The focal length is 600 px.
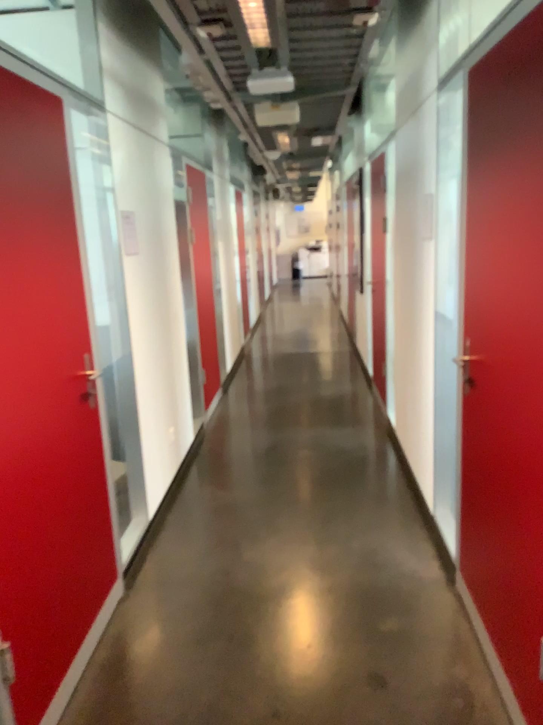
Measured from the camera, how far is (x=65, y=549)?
2.15 metres

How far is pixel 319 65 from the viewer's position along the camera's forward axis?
9.32 ft

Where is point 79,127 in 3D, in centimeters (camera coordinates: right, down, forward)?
(-82, -97, 255)

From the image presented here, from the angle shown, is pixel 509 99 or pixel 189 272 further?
pixel 189 272

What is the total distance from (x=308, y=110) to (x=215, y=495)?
252 cm

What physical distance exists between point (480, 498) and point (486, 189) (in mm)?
1031

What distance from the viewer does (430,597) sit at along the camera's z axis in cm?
256

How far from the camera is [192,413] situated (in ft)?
15.5

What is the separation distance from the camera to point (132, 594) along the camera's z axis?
8.77 ft

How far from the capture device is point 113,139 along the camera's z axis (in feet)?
9.64

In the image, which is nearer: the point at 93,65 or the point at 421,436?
the point at 93,65

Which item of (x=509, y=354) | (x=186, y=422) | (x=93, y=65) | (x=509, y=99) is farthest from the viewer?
(x=186, y=422)

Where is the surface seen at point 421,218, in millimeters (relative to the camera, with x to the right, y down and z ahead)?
(810, -731, 3201)

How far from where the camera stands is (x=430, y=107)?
2.88 metres

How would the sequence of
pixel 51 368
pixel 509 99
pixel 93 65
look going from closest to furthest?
1. pixel 509 99
2. pixel 51 368
3. pixel 93 65

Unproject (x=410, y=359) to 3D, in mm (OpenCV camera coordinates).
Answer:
(871, 32, 3717)

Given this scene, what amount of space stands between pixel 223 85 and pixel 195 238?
6.23ft

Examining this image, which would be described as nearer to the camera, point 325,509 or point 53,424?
point 53,424

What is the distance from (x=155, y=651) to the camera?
231cm

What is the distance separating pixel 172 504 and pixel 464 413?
2.02 m

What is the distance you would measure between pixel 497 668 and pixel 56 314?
194 cm

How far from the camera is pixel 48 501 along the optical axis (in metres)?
2.01

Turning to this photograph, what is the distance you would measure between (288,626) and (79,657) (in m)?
0.81
